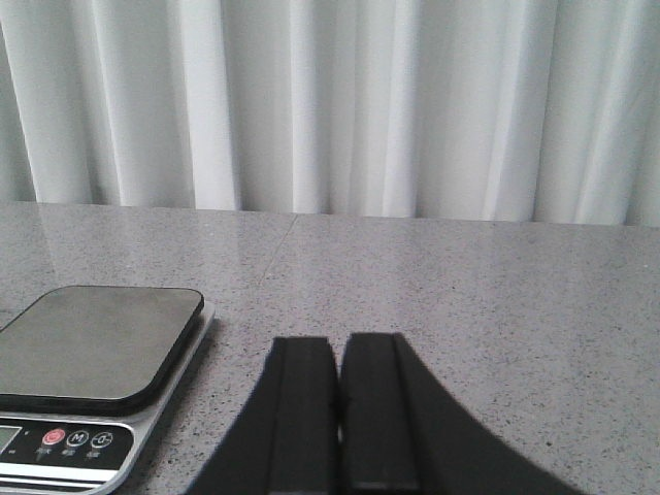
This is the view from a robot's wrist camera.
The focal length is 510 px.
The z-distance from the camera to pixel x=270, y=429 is 0.08 meters.
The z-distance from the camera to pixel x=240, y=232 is 0.66 meters.
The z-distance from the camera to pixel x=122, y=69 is 0.69 meters.
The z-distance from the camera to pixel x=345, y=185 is 0.74 meters.
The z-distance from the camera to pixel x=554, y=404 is 0.36 meters.
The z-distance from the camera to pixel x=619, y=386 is 0.38 meters.
